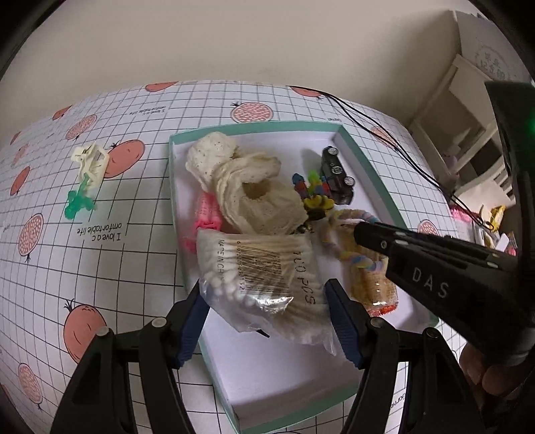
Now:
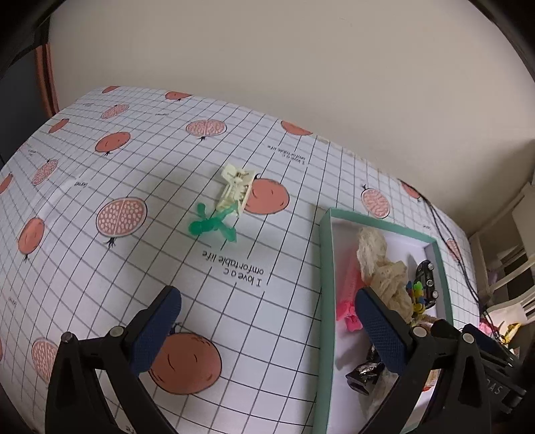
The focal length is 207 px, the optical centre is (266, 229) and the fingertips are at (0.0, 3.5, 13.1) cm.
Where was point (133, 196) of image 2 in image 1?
[35, 213]
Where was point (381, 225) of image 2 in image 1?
[246, 130]
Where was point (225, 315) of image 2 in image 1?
[98, 278]
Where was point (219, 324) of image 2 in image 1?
[96, 289]
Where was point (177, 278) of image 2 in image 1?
[65, 261]
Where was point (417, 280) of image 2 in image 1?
[320, 172]
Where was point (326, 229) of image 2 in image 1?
[170, 159]
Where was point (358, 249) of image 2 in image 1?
[187, 161]
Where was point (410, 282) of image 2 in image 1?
[297, 175]
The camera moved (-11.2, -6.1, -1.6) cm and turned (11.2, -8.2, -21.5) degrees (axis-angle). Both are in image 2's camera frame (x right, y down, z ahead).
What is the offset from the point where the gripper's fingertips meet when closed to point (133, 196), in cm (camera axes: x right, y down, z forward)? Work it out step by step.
Match in image 1: (35, 213)
Lens distortion: too large to triangulate
Depth ≈ 21.7 cm
Right of the camera ≈ -16.6 cm
Down from the camera ≈ -4.2 cm
From the fingertips = (right, down, depth) - fingertips = (-16.6, -4.2, 21.7) - (0.0, 3.5, 13.1) = (-16.6, -7.7, 8.6) cm
Between the fingers? no
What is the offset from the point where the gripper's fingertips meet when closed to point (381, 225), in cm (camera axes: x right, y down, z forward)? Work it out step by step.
Match in image 1: (246, 130)
Lens distortion: too large to triangulate
Depth ≈ 25.5 cm
Right of the camera ≈ 15.9 cm
Down from the camera ≈ -0.6 cm
From the fingertips = (right, down, depth) - fingertips = (15.9, -0.6, 25.5) - (0.0, 3.5, 13.1) = (15.9, -4.1, 12.4) cm
Between the fingers? no
